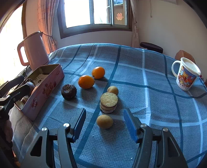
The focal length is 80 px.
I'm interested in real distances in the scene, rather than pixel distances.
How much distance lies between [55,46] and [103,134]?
112.0 centimetres

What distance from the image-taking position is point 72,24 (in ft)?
2.945

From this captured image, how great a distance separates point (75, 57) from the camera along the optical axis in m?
0.343

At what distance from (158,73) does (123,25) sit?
1.998m

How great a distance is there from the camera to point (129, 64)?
28.5cm

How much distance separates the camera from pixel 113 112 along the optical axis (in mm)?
154

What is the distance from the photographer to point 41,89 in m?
0.163

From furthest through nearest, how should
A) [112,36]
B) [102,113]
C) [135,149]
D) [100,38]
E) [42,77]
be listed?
[112,36] > [100,38] > [42,77] > [102,113] > [135,149]

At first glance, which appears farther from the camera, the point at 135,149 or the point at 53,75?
the point at 53,75

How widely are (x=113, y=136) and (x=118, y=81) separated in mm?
149

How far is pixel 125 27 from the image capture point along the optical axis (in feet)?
5.077

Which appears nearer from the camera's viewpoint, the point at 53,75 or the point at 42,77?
the point at 53,75

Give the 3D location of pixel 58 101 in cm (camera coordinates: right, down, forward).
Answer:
(-11.6, 3.2, 17.6)

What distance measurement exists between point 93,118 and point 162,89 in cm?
20.8

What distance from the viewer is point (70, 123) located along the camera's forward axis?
2.98 inches

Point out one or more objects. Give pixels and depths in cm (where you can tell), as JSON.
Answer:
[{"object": "pink kettle", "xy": [34, 51]}, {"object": "pink tin box", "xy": [42, 93], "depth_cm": 16.8}, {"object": "round cake", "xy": [109, 104], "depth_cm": 13.8}, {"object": "dark purple fruit", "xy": [69, 92], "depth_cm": 17.2}, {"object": "lidded cartoon mug", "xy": [186, 74]}]

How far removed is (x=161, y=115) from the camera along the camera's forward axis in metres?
0.134

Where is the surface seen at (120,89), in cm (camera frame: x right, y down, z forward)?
(4.0, 0.1, 20.1)
